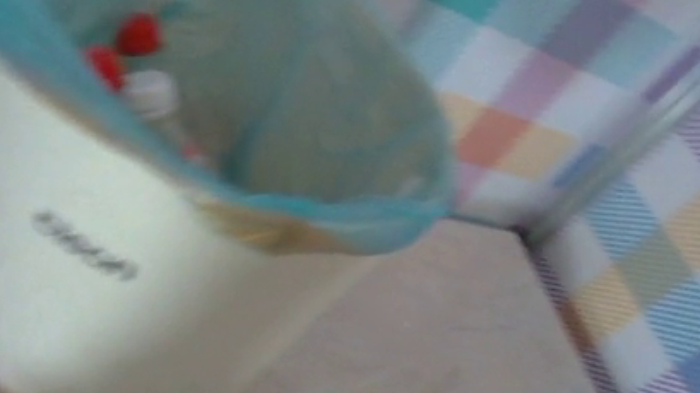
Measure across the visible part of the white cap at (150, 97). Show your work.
True size ~ 2.9 cm
Edges: (150, 70), (150, 118)
Size in pixels = 118 - 70 = 48 px
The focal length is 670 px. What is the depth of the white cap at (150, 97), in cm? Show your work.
Distance = focal length * true size / size in pixels = 670 * 2.9 / 48 = 40.5 cm
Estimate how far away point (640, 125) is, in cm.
92.4
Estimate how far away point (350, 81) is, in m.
0.453
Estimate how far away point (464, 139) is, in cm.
86.5
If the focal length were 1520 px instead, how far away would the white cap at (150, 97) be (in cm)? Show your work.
Distance = focal length * true size / size in pixels = 1520 * 2.9 / 48 = 91.8 cm
